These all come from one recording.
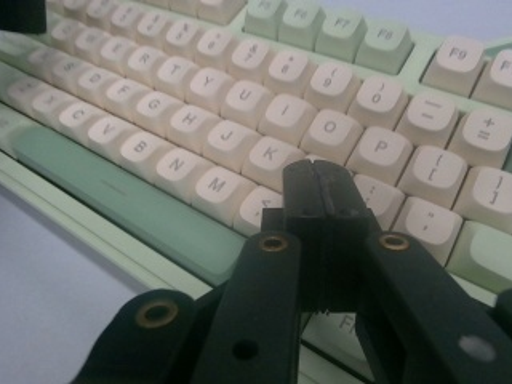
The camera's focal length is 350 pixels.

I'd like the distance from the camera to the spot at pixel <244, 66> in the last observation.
143mm.

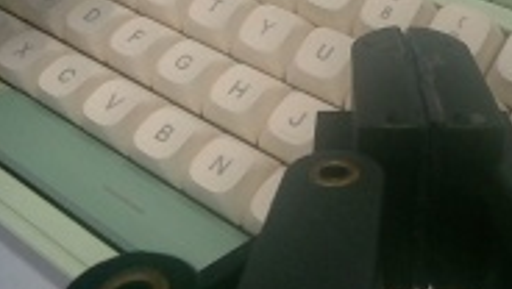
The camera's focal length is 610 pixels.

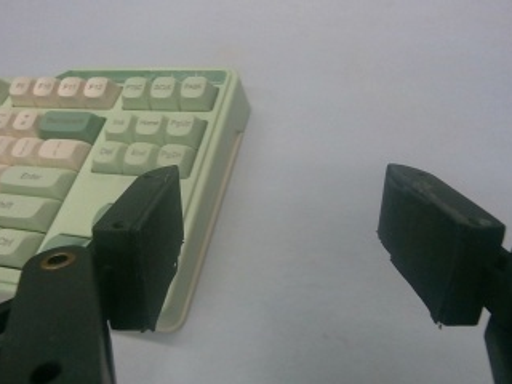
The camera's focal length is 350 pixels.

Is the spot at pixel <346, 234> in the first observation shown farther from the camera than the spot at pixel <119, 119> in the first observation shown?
No.

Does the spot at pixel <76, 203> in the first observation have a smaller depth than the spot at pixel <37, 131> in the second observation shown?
Yes.

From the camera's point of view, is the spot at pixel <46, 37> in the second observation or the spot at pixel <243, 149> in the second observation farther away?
The spot at pixel <46, 37> in the second observation.

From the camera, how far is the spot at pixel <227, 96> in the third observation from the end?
139mm.

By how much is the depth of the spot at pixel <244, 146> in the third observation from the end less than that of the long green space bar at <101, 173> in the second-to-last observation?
31mm.

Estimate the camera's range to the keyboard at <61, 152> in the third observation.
191mm.

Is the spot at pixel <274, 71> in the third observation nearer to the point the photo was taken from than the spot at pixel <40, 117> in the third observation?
No.

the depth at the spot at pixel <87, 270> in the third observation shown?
65mm.

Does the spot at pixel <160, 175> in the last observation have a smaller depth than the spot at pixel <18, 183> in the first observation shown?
Yes.

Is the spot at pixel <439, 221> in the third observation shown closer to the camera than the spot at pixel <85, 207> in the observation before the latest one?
Yes.

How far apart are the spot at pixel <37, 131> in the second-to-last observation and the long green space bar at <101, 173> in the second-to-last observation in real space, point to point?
26mm.

